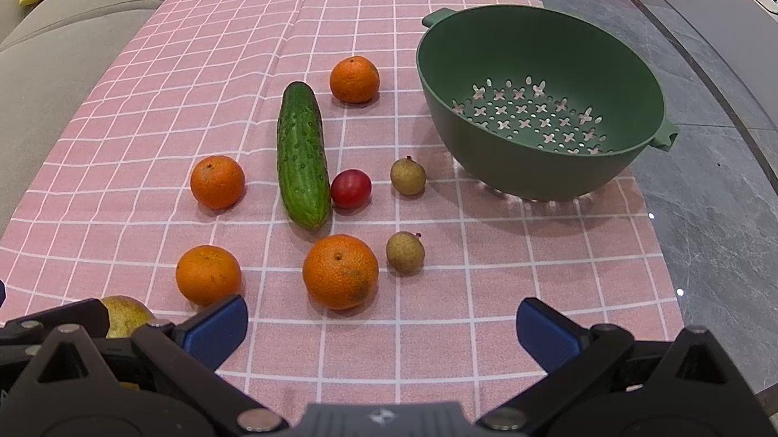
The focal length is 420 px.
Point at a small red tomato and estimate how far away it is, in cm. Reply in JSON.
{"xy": [350, 189], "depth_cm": 30.2}
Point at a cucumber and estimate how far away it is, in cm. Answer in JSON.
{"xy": [304, 184], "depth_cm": 28.8}
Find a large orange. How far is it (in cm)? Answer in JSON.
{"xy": [341, 269], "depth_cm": 24.5}
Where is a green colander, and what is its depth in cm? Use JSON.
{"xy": [545, 106], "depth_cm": 37.9}
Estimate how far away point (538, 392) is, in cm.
6.3
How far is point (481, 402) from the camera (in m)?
0.224
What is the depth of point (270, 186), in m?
0.333
